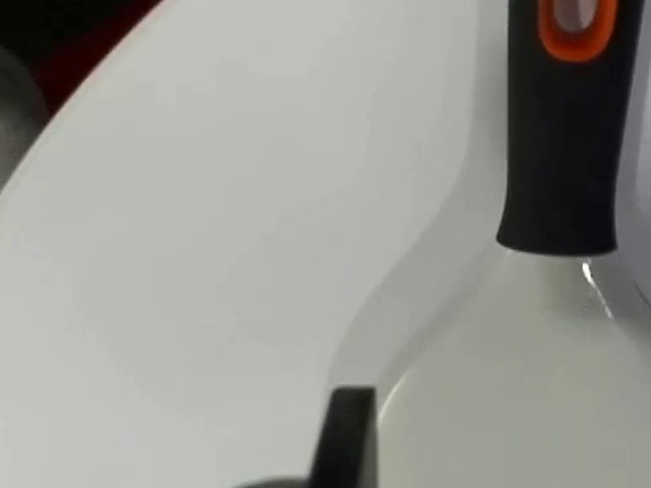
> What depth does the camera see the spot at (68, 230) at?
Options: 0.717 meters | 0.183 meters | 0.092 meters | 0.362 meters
0.362 meters
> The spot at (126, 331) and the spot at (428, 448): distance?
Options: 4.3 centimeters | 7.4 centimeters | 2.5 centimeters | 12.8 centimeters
12.8 centimeters
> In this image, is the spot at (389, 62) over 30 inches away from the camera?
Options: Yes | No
No
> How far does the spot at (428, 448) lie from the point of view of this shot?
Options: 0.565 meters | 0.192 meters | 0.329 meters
0.329 meters
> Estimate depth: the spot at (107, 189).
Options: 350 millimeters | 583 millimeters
350 millimeters
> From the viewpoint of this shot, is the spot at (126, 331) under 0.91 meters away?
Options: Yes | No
Yes
